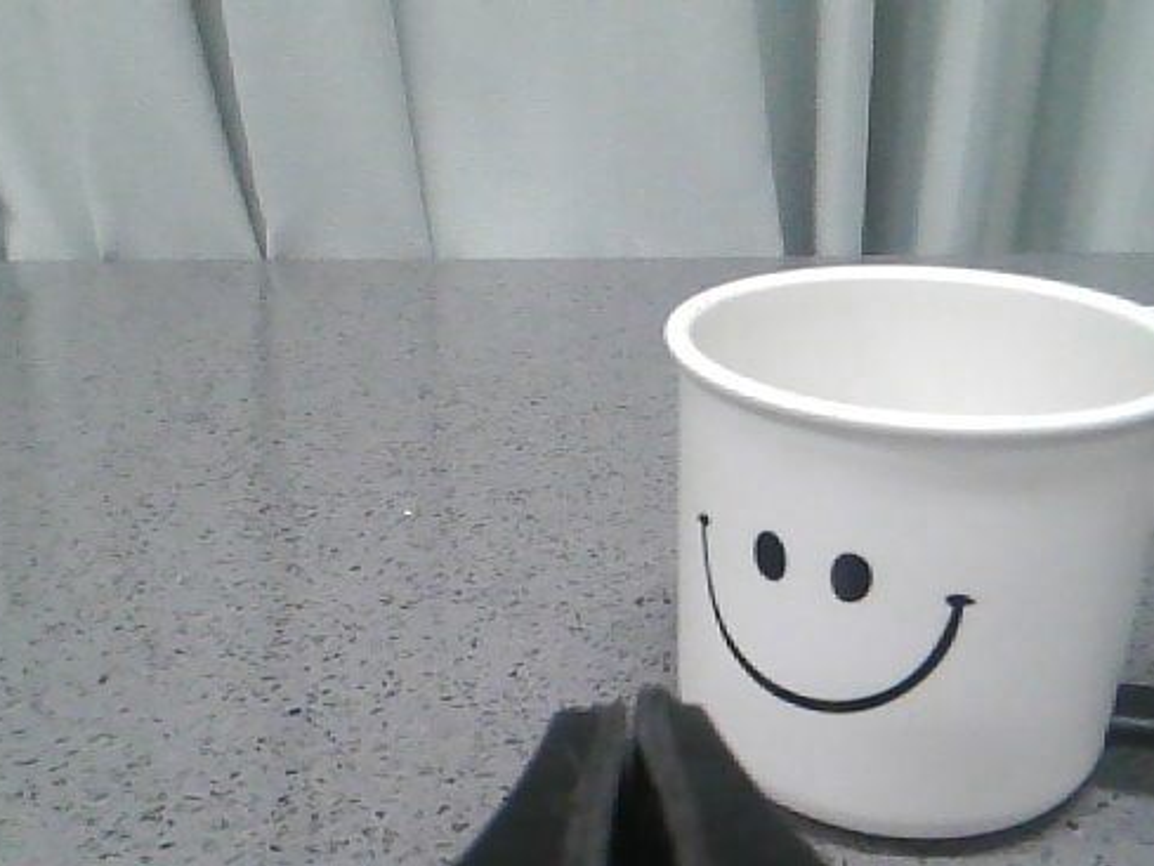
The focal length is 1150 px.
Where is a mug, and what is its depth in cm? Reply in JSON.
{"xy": [926, 454], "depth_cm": 17.3}
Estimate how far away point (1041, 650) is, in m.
0.191
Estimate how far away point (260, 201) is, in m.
0.600
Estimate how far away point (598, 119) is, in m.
0.594
